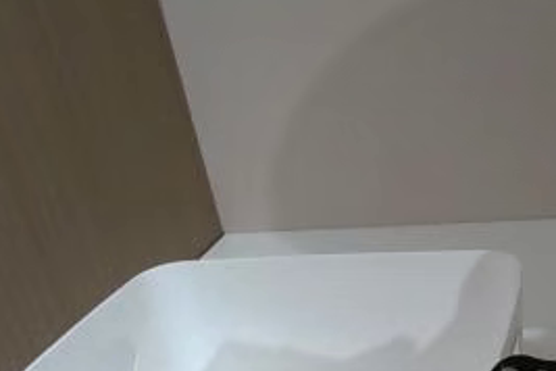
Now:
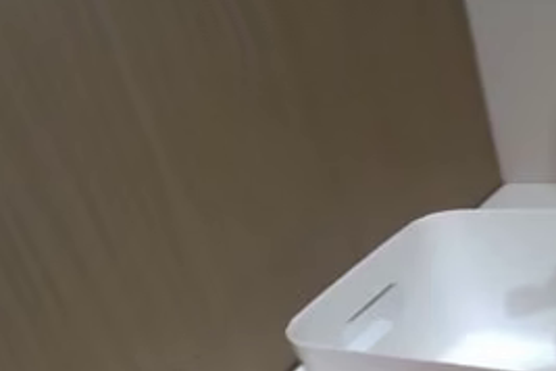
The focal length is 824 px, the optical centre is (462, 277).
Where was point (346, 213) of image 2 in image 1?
[56, 270]
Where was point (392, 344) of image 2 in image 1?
out of view
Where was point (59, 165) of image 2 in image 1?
out of view
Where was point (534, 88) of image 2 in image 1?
[250, 138]
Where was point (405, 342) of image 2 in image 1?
out of view
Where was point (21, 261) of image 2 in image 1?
out of view
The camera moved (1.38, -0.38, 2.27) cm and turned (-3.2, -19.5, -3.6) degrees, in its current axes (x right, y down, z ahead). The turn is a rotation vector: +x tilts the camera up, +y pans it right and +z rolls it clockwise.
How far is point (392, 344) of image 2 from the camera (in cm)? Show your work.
In image 1: out of view, so can't triangulate
Depth ≈ 61.1 cm
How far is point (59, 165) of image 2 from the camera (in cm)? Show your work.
In image 1: out of view, so can't triangulate
Depth ≈ 51.9 cm
